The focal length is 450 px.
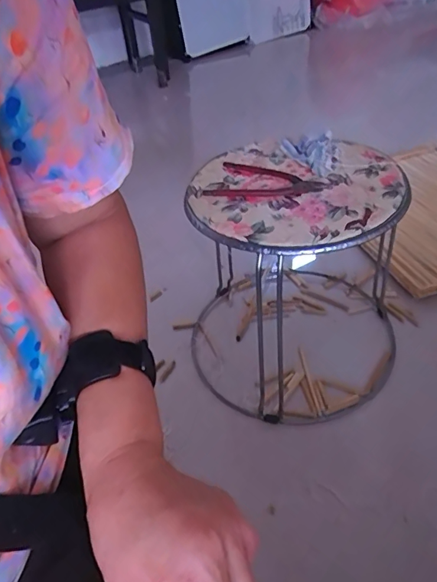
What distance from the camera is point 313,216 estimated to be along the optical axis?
1.774 ft

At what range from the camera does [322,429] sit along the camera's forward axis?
26.33 inches

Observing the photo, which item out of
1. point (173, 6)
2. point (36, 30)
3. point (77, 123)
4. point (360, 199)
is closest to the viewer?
point (36, 30)

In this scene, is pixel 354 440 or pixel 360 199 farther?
pixel 354 440

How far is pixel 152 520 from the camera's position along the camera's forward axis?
241 mm

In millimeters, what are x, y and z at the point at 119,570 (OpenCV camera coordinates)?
(-53, 150, 241)

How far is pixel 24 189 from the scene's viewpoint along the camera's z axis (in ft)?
0.891

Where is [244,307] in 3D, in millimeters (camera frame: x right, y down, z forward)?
(52, 33, 902)

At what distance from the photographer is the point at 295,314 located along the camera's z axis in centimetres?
87.4

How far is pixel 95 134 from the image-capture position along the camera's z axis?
0.865 feet

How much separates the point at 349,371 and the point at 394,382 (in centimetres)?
7.2

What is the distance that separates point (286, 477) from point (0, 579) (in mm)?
426

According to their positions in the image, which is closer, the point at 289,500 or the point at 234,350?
the point at 289,500

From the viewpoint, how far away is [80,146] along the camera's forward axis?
264 mm

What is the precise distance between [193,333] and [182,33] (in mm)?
2077

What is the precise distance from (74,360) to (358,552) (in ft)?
1.483

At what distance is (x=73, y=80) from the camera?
23.7 centimetres

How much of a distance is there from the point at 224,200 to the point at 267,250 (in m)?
0.118

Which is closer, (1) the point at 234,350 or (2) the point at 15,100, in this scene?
(2) the point at 15,100

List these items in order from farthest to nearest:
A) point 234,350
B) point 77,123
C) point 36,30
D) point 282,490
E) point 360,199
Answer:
point 234,350 > point 282,490 > point 360,199 > point 77,123 > point 36,30

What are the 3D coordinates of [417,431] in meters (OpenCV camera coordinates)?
(0.291, 0.206, 0.656)

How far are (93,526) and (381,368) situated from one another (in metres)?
0.606

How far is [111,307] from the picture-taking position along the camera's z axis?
0.332m
